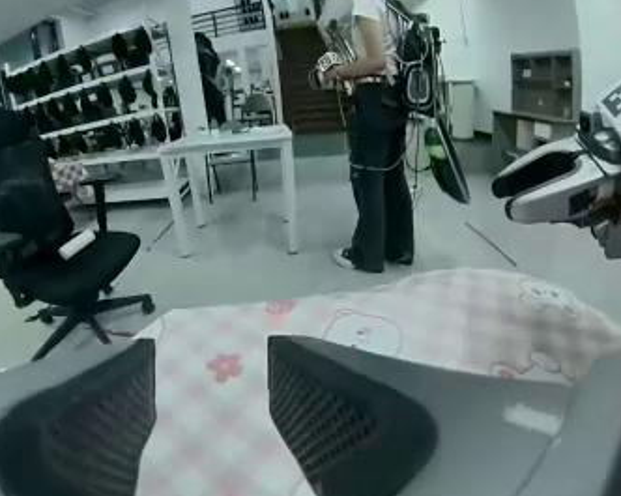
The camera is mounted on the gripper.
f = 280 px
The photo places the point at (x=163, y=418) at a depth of 0.201m.
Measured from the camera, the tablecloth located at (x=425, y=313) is 0.335m away.
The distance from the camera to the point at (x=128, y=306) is 1.277m.
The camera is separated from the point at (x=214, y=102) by 2.731m.
